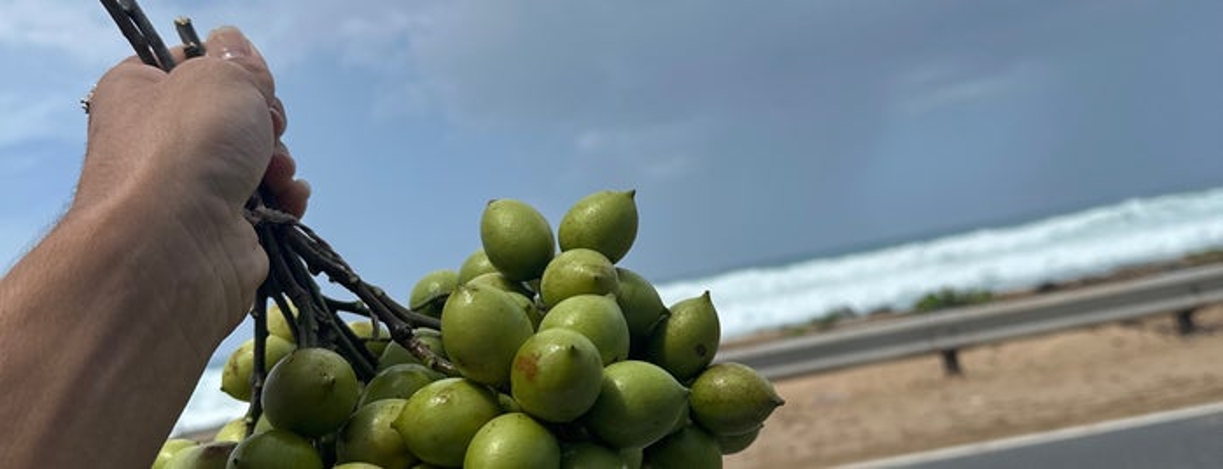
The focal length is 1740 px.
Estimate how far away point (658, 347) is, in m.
0.60
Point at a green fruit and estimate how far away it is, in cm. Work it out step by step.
Position in the image: (635, 405)
Opposite edges: (590, 429), (677, 382)
Apparent size = √((677 − 590)² + (429 − 382)²) = 99 px
Actual size ≈ 3.2 cm
Depth = focal length × actual size ÷ apparent size = 1740 × 3.2 ÷ 99 = 56.2 cm
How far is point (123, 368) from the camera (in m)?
0.53
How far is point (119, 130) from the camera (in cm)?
58.0
